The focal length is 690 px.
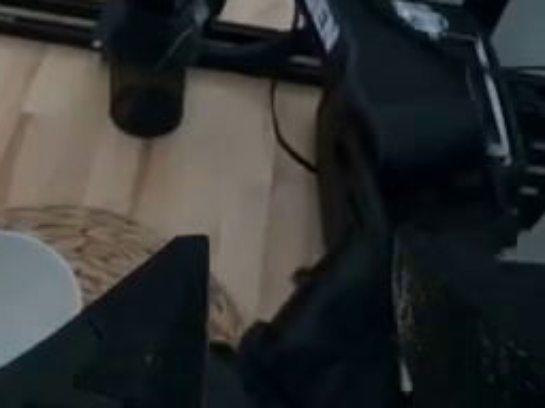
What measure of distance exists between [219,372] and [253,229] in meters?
0.358

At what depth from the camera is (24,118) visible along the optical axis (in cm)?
73.9

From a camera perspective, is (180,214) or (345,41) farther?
(180,214)

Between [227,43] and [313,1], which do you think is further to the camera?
[227,43]

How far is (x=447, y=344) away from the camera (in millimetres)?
87

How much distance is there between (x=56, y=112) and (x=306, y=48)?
0.978 feet

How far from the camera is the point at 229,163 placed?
2.471 ft

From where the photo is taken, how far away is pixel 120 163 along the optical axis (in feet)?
2.381

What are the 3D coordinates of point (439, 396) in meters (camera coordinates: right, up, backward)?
(0.021, -0.025, -0.092)

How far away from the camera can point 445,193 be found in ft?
1.180

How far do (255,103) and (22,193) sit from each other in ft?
0.943

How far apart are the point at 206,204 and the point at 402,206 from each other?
38.6cm

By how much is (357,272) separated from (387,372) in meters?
0.056

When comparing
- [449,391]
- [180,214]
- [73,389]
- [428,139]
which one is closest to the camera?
[73,389]

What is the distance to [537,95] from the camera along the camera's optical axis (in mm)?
885

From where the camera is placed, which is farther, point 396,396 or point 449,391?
point 396,396

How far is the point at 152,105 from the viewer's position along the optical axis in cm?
74.3

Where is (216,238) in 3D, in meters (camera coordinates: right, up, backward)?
(-0.056, -0.033, -0.690)

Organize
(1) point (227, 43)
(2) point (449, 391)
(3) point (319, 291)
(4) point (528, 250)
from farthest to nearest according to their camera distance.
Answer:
1. (4) point (528, 250)
2. (1) point (227, 43)
3. (3) point (319, 291)
4. (2) point (449, 391)

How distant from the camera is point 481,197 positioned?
366 mm

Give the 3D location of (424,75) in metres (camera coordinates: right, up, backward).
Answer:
(0.079, 0.067, -0.360)

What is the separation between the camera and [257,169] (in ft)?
2.472
